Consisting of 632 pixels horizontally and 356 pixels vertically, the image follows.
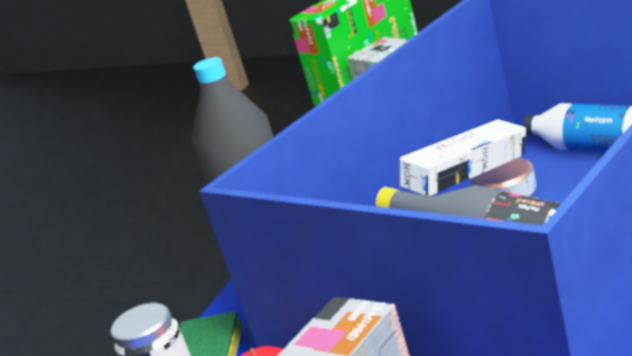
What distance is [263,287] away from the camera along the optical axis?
106.0 cm

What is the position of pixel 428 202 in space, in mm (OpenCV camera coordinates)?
(124, 26, 1100)

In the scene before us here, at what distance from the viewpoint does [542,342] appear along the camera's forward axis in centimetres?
84.6

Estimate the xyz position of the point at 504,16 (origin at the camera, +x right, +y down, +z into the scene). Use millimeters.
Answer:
(268, -230, 1420)

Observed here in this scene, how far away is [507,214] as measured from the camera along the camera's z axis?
1.020m

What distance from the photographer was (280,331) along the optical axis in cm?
108.1

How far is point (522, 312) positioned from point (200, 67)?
1.524 feet

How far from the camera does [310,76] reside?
1400mm

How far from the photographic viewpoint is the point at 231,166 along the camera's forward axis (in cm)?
111.9

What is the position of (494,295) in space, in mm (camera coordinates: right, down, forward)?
(153, 101, 854)

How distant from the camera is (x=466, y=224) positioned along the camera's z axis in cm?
83.3

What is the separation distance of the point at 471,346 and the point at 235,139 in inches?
14.29

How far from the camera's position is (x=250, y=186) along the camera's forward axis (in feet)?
3.559

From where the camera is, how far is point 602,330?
87.8cm
